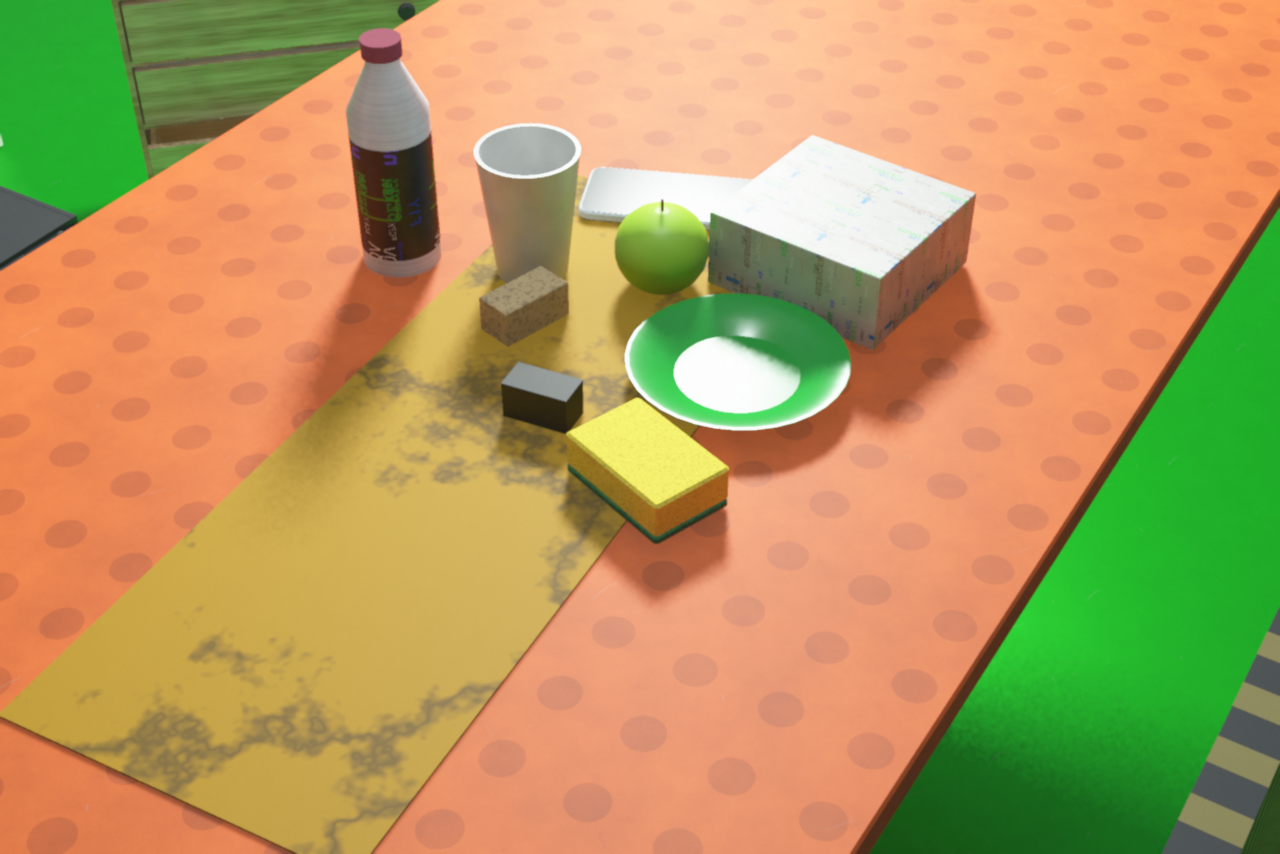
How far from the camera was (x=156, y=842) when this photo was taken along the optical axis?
91.5 cm

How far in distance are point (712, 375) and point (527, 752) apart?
0.357 metres

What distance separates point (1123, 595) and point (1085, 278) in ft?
3.226

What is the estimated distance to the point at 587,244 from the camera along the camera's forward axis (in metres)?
1.358

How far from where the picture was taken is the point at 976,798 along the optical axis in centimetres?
195.6

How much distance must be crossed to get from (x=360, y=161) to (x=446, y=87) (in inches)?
12.37

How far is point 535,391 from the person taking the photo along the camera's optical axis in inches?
45.88

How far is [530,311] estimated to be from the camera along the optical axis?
125.1cm

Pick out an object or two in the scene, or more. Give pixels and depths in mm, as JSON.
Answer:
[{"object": "box", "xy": [524, 306], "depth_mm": 1243}, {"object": "sponge", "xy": [647, 470], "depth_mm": 1096}]

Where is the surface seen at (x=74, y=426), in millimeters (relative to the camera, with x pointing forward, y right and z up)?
(1185, -391, 0)

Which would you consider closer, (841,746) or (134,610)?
(841,746)

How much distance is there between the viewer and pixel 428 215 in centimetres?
130.6

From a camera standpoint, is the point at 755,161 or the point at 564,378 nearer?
the point at 564,378

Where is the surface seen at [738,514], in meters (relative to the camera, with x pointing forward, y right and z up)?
(1.116, 0.064, -0.057)

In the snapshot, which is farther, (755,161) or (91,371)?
(755,161)

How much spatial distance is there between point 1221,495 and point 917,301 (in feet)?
4.069

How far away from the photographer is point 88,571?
1.074 m

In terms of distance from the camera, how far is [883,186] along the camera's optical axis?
1304 mm
